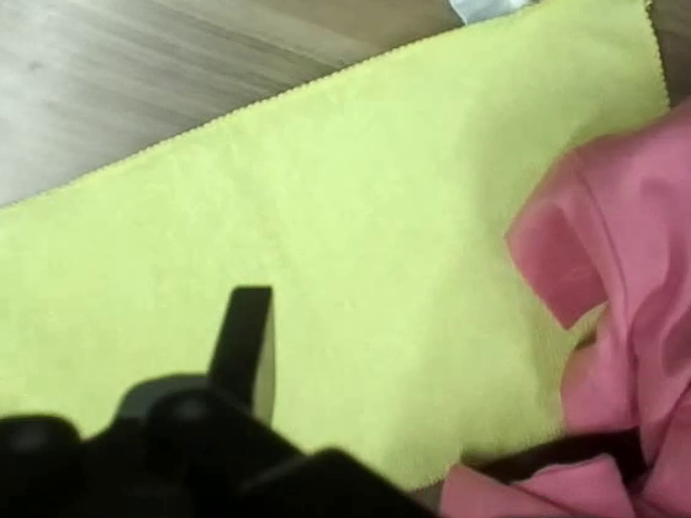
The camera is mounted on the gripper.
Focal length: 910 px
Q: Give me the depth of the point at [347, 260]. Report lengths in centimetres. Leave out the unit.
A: 33.9
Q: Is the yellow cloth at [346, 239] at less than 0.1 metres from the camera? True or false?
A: false
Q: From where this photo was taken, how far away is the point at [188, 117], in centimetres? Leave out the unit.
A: 33.5
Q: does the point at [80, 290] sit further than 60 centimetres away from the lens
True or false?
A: false
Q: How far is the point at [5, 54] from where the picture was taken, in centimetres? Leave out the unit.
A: 33.0
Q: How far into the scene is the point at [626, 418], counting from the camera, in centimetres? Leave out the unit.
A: 33.0
